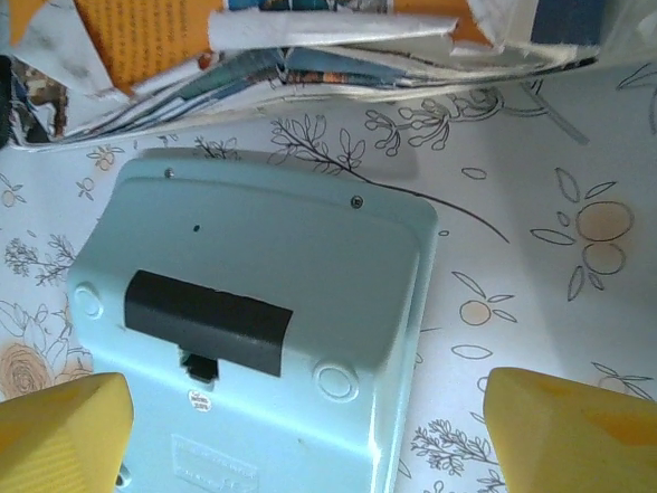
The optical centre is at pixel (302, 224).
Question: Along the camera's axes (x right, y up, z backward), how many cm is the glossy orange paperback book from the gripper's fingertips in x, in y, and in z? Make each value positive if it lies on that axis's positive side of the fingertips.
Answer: (-7.0, 11.6, -6.2)

